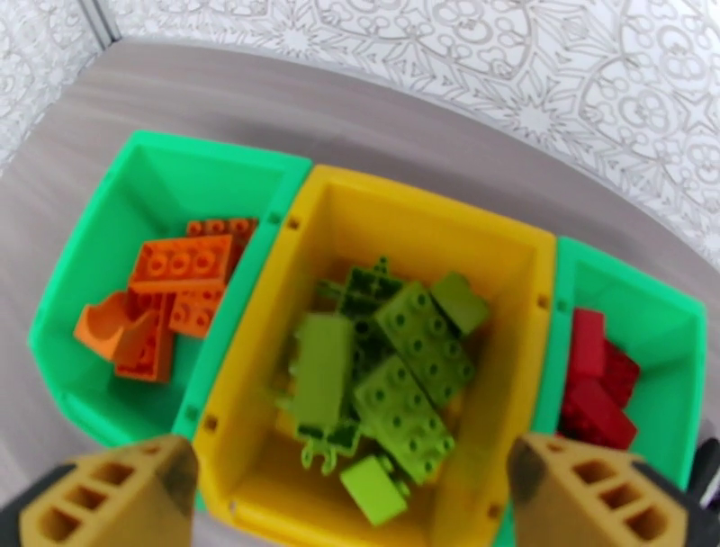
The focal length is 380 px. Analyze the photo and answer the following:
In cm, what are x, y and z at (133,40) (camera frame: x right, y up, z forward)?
(-31.6, 33.4, 36.9)

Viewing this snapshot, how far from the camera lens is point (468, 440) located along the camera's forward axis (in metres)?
0.17

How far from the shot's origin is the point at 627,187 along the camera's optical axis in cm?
27.7

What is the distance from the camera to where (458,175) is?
0.861 feet

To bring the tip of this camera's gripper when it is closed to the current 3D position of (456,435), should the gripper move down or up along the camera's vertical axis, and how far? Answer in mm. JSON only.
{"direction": "down", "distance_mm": 37}

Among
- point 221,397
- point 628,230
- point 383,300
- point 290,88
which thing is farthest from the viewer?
point 290,88

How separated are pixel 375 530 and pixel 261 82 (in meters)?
0.35

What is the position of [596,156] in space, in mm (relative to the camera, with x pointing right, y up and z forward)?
(217, 108, 274)

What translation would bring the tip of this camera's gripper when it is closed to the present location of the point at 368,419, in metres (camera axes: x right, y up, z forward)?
(0.003, -0.018, 0.077)

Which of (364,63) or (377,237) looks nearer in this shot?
(377,237)

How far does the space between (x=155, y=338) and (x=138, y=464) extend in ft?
0.48

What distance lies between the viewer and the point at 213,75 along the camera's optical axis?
1.024ft

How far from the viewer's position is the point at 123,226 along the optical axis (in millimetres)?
191

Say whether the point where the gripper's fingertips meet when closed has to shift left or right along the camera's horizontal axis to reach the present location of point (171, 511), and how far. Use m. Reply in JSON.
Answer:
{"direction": "left", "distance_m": 0.049}

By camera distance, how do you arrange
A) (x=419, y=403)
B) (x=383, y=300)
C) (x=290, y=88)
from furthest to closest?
(x=290, y=88) → (x=383, y=300) → (x=419, y=403)

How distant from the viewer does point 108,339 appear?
16.4 cm

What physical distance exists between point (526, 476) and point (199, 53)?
1.464 feet

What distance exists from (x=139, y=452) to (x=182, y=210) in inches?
7.90

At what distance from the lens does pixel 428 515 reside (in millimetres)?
171

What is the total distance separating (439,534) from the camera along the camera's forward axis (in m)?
0.14

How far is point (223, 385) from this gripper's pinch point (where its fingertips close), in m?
0.07

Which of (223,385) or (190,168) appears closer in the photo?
(223,385)

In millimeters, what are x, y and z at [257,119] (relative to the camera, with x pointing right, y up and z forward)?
(-82, 130, 285)

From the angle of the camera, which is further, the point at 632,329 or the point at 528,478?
the point at 632,329

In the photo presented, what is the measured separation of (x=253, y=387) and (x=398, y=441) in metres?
0.07

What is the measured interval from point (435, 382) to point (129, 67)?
0.47 meters

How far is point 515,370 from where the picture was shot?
141 mm
